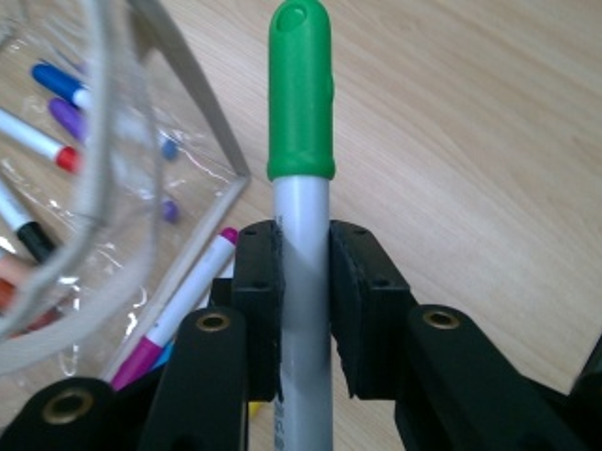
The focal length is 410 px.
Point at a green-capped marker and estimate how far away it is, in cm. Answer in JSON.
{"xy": [301, 79], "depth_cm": 10.7}
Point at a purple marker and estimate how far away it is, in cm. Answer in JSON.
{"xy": [143, 356], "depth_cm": 25.3}
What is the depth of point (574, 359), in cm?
26.4
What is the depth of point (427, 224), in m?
0.290
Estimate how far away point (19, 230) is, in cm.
27.5
